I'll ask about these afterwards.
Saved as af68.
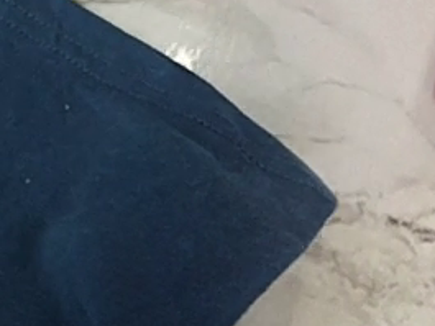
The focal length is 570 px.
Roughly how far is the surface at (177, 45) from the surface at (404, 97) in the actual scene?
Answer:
~8.1 cm.
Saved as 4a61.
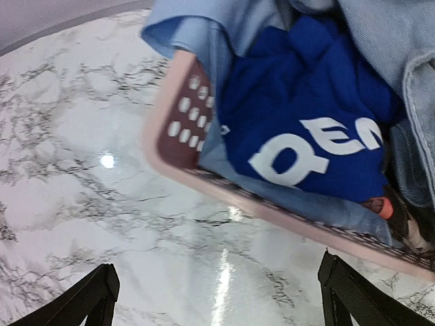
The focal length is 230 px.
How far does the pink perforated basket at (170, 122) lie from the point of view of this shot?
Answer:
~11.8 cm.
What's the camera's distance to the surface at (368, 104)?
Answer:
~11.5 cm.
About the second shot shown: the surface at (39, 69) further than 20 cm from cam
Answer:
Yes.
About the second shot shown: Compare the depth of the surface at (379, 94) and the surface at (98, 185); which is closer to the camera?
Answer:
The surface at (379, 94).
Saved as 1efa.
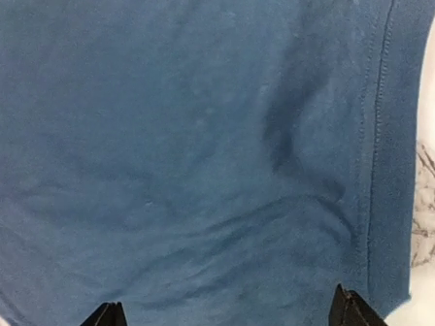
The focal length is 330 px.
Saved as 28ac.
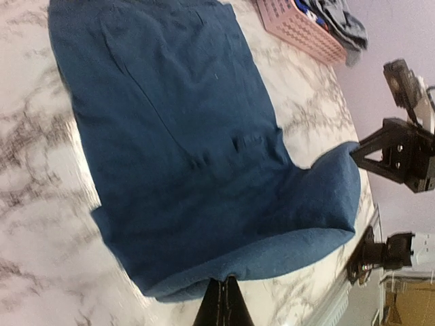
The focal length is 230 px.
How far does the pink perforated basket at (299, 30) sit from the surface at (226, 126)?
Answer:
~28.6 cm.
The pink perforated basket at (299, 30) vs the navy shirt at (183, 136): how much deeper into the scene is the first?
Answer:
~14.6 cm.
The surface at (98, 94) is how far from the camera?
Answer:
~18.8 cm.
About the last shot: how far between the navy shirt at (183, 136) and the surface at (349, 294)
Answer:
~53.9 cm.
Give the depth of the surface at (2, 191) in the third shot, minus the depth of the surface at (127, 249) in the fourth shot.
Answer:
6.9 cm.
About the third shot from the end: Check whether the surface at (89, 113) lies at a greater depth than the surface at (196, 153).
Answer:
Yes.
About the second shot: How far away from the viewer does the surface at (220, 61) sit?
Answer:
~13.2 cm.
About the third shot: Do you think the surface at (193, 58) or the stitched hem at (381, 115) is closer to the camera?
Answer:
The stitched hem at (381, 115).
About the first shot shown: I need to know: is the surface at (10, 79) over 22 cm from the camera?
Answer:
No.
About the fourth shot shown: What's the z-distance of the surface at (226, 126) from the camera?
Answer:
~27.3 cm.
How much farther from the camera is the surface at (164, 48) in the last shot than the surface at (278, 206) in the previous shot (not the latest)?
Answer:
6.3 cm.
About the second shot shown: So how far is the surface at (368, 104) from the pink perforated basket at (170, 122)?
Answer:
~11.5 cm.
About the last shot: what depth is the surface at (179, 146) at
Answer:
~23.1 cm.
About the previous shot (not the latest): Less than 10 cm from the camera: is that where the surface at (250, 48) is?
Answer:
No.
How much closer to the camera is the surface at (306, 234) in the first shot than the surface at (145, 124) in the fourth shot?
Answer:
4.2 cm.
